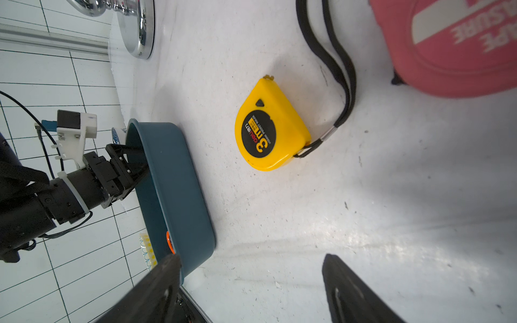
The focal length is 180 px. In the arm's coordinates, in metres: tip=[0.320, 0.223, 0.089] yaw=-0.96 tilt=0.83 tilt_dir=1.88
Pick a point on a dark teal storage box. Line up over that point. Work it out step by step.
Dark teal storage box: at (171, 200)
Where the gripper would land: (320, 213)
Gap right in the picture ≈ -0.187 m
Gap up in the picture ≈ -0.037 m (as if seen from straight overhead; perspective puts the point's pixel above the landing spot)
Picture right, in the arm's axes = (cos(yaw), sin(yaw)) = (cos(-0.96), sin(-0.96)) = (0.574, -0.819)
Picture up, in the arm's axes = (-sin(yaw), cos(yaw)) = (0.819, 0.574)
Move = gap right · picture right + gap up · picture up = -0.187 · (0.574, -0.819) + (-0.037) · (0.819, 0.574) = (-0.138, 0.132) m
Goal = tip + move = (0.320, 0.223) + (-0.138, 0.132) = (0.182, 0.355) m
Length of the move = √((-0.138)² + 0.132²) = 0.191 m
Lined up already (within 0.02 m)? 0.191 ≥ 0.02, so no
